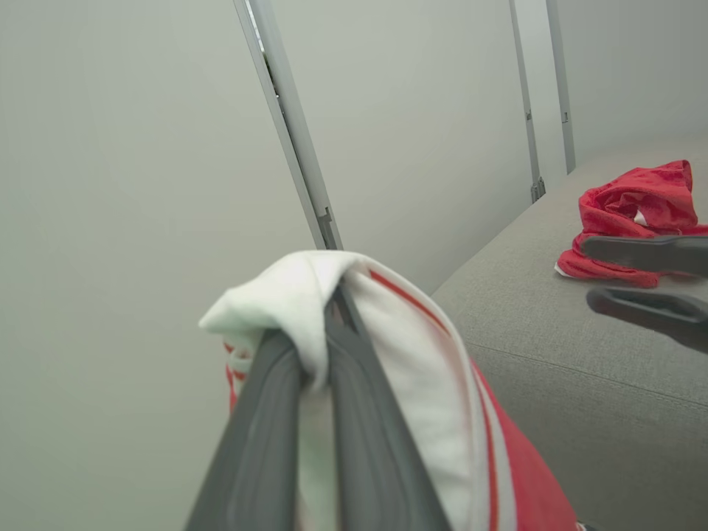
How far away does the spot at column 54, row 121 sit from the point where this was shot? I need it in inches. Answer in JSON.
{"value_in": 17.3}
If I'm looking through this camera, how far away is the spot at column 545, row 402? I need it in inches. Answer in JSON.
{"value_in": 17.4}
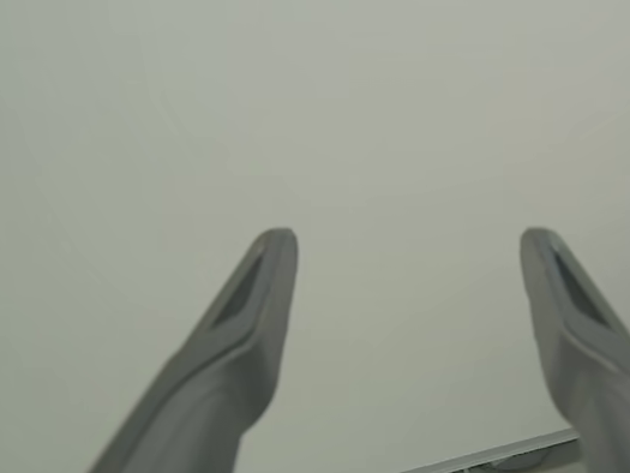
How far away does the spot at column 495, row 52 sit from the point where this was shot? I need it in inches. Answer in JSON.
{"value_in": 24.0}
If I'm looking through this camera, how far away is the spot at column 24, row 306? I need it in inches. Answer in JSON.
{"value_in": 25.8}
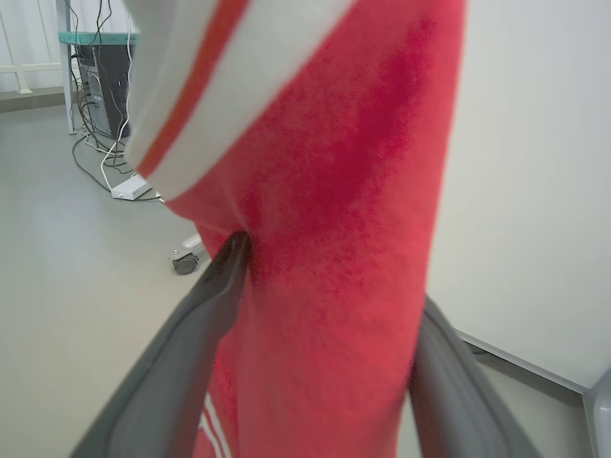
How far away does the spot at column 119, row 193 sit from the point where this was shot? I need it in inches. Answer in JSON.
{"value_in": 45.9}
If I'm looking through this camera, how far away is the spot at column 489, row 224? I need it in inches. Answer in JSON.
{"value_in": 21.1}
